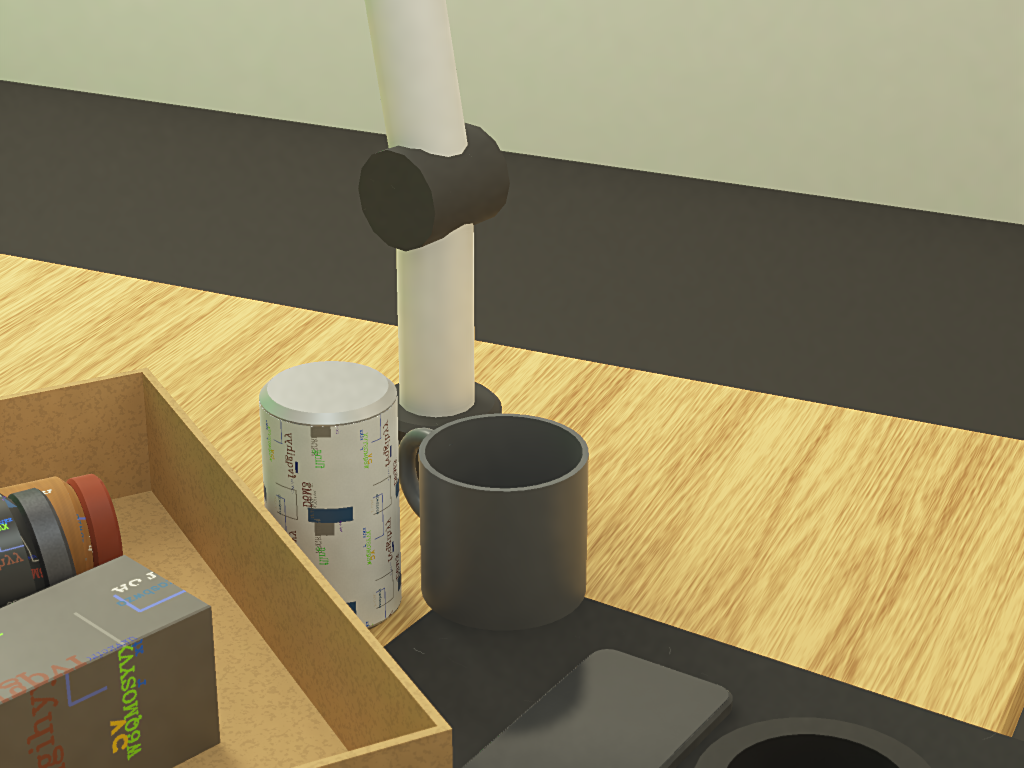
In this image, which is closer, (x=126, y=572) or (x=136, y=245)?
(x=126, y=572)

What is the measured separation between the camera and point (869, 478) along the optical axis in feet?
4.000

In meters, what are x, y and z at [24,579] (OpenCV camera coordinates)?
(-0.216, 0.087, 0.965)

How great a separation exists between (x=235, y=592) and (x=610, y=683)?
20.1 centimetres

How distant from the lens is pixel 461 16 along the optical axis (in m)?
3.546

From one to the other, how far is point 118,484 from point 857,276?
208.0cm

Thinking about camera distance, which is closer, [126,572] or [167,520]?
[126,572]

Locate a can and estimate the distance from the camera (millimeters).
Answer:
(337, 477), 1026 millimeters

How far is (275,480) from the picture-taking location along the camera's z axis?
1.039 m

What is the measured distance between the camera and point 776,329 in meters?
2.960

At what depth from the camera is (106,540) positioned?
1068mm

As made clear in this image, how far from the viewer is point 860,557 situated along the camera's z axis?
1139 mm

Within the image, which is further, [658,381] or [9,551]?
[658,381]

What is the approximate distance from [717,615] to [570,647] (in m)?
0.080

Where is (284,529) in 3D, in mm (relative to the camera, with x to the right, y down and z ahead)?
(-109, 70, 1046)

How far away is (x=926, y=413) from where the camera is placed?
2728 millimetres

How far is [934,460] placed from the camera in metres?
1.239

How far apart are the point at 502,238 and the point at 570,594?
2.201 meters
